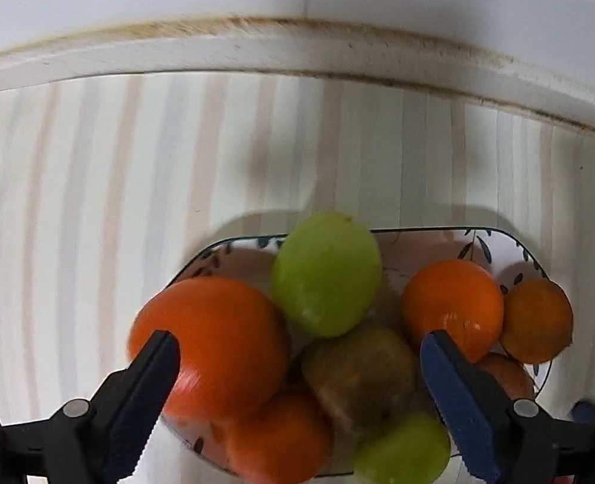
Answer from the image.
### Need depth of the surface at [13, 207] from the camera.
Approx. 22.7 cm

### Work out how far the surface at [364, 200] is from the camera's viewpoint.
Approx. 23.5 cm

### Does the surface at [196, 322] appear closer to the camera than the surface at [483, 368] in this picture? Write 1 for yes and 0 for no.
1

